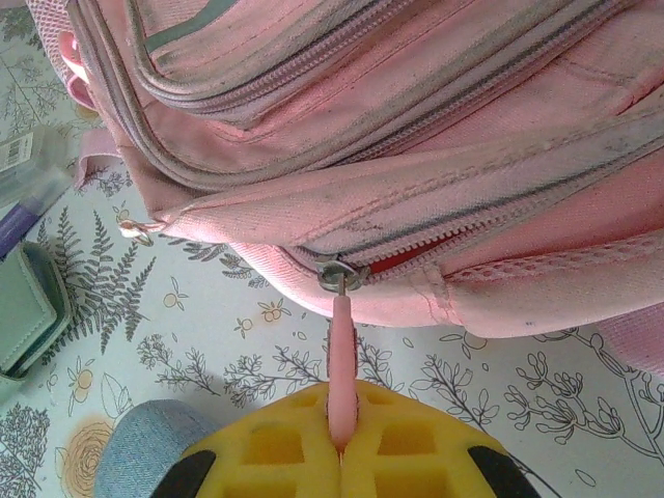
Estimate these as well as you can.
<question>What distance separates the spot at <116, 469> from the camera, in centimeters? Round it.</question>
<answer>17 cm</answer>
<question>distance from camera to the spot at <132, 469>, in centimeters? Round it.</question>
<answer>16 cm</answer>
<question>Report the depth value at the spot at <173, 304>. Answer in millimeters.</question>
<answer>222 mm</answer>
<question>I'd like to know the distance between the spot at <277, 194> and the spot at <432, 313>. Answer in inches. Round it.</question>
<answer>2 in</answer>
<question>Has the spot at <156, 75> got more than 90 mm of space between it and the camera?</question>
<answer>yes</answer>
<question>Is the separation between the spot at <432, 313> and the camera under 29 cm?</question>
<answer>yes</answer>
